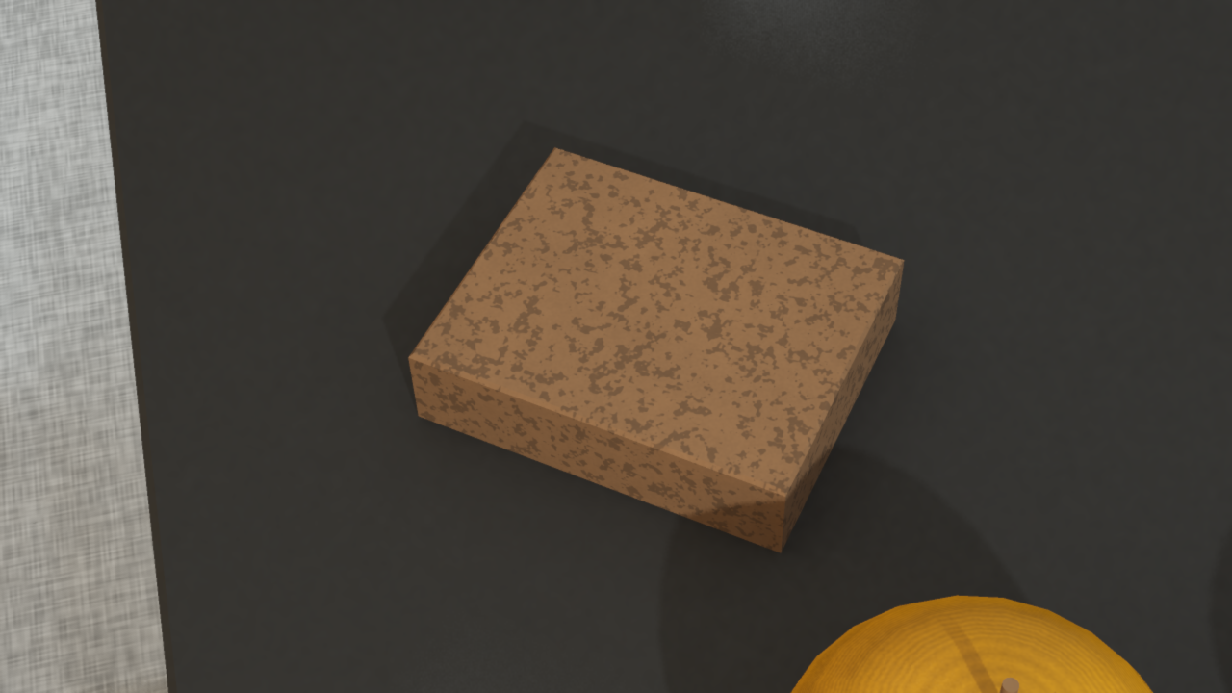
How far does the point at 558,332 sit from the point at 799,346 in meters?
0.05

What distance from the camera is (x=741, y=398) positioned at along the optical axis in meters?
0.37

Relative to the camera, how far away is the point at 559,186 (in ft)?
1.35

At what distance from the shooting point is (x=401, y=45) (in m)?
0.48

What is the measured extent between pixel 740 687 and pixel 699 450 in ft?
0.15

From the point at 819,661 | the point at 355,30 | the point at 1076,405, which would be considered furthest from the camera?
the point at 355,30

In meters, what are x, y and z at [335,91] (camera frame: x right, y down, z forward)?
(-0.071, -0.065, 0.466)

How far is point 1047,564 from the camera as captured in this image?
1.220 ft

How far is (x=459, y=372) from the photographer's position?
0.38m

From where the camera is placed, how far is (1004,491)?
1.258 ft

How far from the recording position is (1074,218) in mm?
433

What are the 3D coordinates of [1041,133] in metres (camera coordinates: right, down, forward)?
(0.105, -0.052, 0.451)

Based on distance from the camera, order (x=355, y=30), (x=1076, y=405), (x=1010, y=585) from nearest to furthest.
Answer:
1. (x=1010, y=585)
2. (x=1076, y=405)
3. (x=355, y=30)

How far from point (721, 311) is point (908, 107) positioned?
0.331 ft

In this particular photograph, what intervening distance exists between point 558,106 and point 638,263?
0.08m

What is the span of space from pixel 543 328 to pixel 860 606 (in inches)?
3.44

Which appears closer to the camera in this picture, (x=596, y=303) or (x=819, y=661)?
(x=819, y=661)

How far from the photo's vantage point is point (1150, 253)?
1.394 ft

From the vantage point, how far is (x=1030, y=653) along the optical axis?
0.940 ft

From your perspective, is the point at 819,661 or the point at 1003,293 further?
the point at 1003,293

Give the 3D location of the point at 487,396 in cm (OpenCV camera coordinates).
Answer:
(-2.7, 1.0, 38.0)

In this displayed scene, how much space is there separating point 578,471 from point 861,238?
0.310ft

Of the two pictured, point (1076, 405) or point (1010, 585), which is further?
point (1076, 405)
